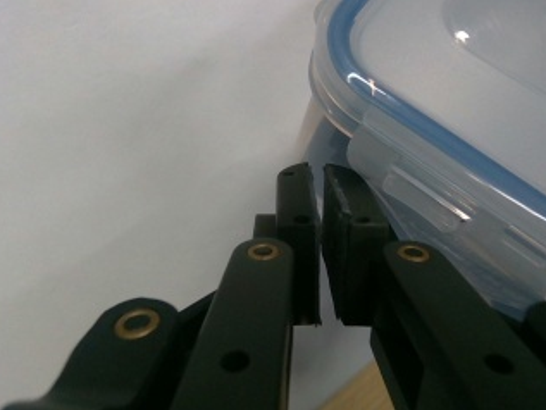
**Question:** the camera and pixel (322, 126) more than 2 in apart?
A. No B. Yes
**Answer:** B

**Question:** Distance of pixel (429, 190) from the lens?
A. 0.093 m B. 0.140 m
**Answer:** A

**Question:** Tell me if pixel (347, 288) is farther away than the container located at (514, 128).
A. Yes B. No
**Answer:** B

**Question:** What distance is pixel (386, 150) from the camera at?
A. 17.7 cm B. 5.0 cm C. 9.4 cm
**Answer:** C

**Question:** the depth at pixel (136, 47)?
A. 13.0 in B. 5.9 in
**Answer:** B

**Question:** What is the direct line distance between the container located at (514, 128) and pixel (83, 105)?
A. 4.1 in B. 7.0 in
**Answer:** B

